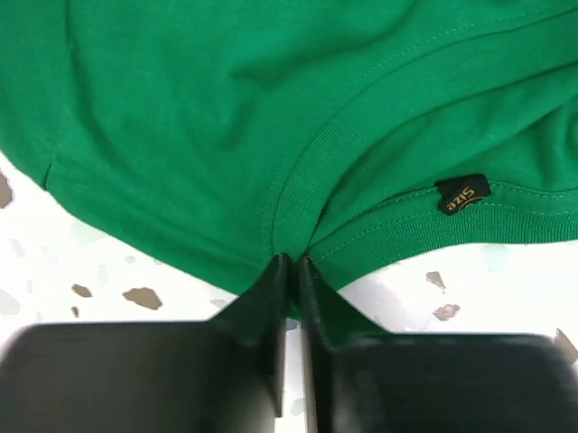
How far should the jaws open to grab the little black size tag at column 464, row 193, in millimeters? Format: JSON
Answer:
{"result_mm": 11}
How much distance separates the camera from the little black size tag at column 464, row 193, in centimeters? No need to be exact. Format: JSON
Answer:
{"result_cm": 13}
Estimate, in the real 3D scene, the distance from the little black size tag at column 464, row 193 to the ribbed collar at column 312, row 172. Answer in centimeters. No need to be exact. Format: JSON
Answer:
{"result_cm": 6}
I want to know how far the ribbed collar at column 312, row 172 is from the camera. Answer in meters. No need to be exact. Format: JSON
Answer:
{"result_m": 0.13}
